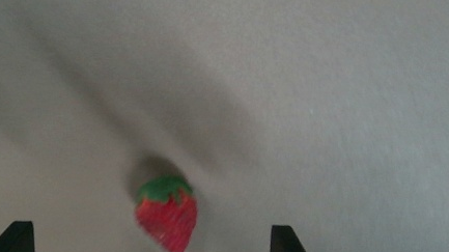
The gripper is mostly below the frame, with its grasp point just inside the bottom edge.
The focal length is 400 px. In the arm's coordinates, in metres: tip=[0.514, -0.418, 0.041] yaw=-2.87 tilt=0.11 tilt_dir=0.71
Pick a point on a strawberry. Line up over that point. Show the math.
Strawberry: at (165, 213)
Going straight down, the gripper lands at: (160, 225)
Gap right in the picture ≈ 0.001 m
Gap up in the picture ≈ 0.005 m
Picture right, in the arm's axes = (cos(yaw), sin(yaw)) = (cos(-2.87), sin(-2.87)) = (-0.963, -0.268)
Picture up, in the arm's axes = (-sin(yaw), cos(yaw)) = (0.268, -0.963)
Move = gap right × picture right + gap up × picture up = 0.001 × (-0.963, -0.268) + 0.005 × (0.268, -0.963) = (0.000, -0.005) m
Goal = tip + move = (0.514, -0.418) + (0.000, -0.005) = (0.514, -0.423) m
Length of the move = √(0.000² + (-0.005)²) = 0.005 m
Lined up already (within 0.02 m)? 0.005 < 0.02, so yes
